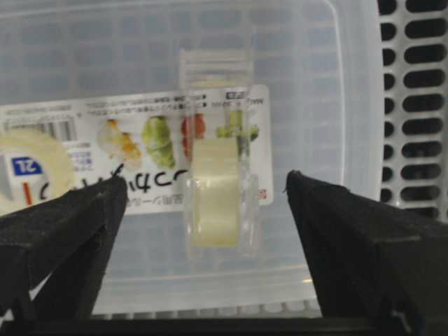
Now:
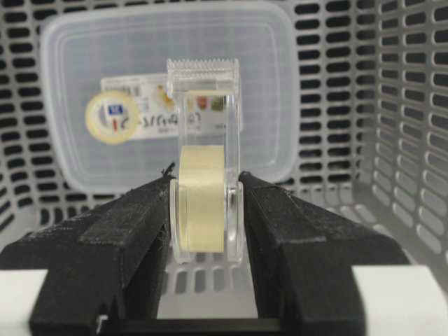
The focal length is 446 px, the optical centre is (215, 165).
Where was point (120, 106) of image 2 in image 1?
[34, 160]
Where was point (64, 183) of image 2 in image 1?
out of view
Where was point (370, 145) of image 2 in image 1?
out of view
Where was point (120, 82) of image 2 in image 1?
[35, 114]
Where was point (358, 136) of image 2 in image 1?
out of view
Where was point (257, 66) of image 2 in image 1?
[300, 81]
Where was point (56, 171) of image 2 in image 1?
out of view
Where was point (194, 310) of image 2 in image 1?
out of view
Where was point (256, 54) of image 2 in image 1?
[299, 58]
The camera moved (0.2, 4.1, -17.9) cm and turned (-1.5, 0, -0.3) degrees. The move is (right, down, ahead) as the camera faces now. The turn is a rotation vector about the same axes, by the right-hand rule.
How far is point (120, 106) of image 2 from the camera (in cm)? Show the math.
Same point in image 1: (34, 160)
Lens distortion: small
With the camera's turn undone = (34, 160) rotated by (1.5, 0, 0.3) degrees = (34, 147)
Shift in x = 34 - 120 = -86 px
Pixels from centre = 34 - 215 = -181 px
Depth = (focal length * move right - pixels from centre * move ahead) / shift = (446 * 0.2 - (-181) * (-17.9)) / (-86) = (89.2 - 3239.9) / (-86) = -3150.7 / (-86) = 36.6 cm
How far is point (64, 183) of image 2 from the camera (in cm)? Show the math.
Same point in image 1: out of view, so can't triangulate
Estimated depth: about 46.1 cm
